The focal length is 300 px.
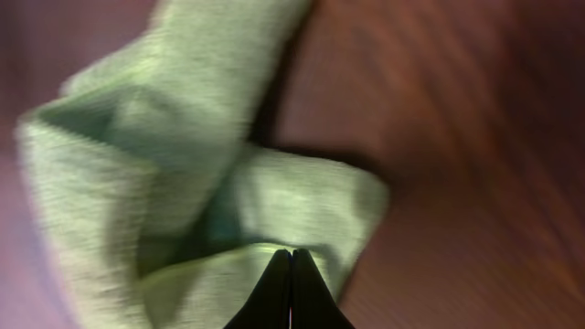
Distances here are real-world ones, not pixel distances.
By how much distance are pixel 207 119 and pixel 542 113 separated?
0.174 metres

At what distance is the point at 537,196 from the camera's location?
0.532ft

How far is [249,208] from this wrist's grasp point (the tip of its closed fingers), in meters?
0.079

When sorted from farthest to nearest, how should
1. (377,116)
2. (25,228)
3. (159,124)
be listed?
1. (25,228)
2. (377,116)
3. (159,124)

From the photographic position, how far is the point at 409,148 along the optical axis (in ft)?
0.531

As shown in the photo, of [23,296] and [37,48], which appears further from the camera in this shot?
[23,296]

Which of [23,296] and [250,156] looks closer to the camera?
[250,156]

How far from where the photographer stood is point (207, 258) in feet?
0.546

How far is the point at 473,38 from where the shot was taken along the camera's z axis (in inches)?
5.89

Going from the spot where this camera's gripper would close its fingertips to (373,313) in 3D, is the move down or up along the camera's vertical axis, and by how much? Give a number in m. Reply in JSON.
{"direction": "down", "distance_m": 0.058}

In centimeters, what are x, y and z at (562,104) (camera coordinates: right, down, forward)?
(14.2, -3.0, 15.3)

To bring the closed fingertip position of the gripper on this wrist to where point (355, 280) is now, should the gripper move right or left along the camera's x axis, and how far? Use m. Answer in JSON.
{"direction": "right", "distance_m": 0.039}

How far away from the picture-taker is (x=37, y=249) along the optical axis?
188 millimetres

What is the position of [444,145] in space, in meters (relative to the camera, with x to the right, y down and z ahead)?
(0.084, -0.009, 0.160)

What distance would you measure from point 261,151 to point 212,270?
0.235 ft

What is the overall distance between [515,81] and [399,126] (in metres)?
0.062

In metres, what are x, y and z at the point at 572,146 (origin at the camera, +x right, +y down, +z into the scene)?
(0.150, -0.009, 0.156)

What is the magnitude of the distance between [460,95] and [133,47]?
0.575 feet

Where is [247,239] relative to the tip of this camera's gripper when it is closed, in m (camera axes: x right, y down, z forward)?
(-0.024, 0.010, 0.077)

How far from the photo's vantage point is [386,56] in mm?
154

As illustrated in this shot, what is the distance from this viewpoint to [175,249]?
0.155 metres

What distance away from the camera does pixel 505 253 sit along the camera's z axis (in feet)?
0.555

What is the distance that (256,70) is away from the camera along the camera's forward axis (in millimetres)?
152

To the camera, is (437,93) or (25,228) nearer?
(437,93)

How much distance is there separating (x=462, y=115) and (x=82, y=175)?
180mm

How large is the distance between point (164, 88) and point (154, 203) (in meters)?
0.054

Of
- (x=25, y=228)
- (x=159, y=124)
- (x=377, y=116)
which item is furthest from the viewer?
(x=25, y=228)
